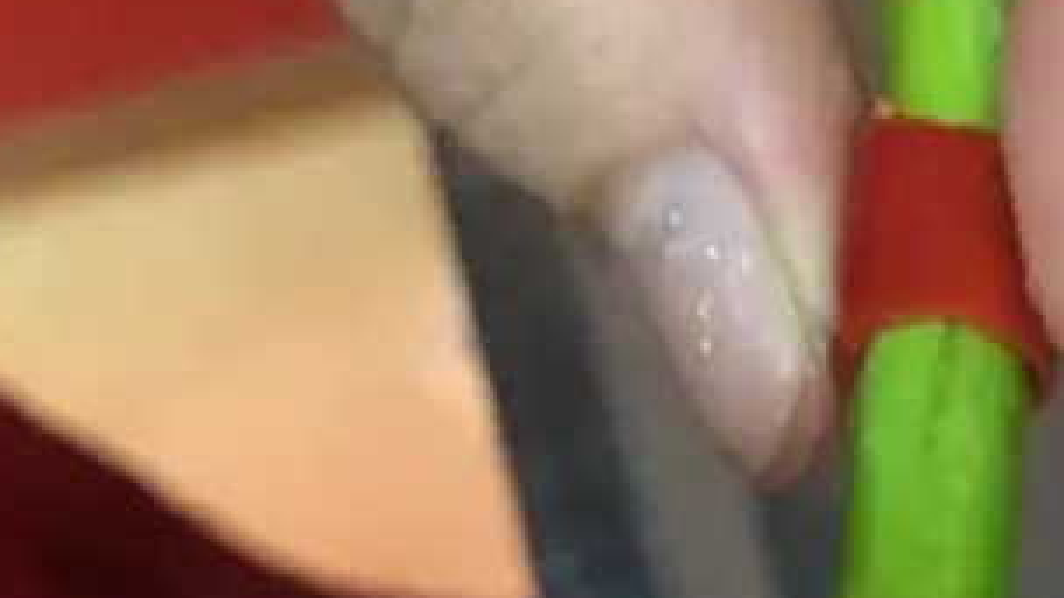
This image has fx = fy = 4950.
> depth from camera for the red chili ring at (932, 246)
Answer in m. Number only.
0.203
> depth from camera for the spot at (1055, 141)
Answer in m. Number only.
0.199
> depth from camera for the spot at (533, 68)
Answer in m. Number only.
0.203
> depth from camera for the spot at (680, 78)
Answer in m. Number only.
0.200
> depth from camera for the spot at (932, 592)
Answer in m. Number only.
0.202
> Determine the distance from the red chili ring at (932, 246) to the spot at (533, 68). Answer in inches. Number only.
0.7
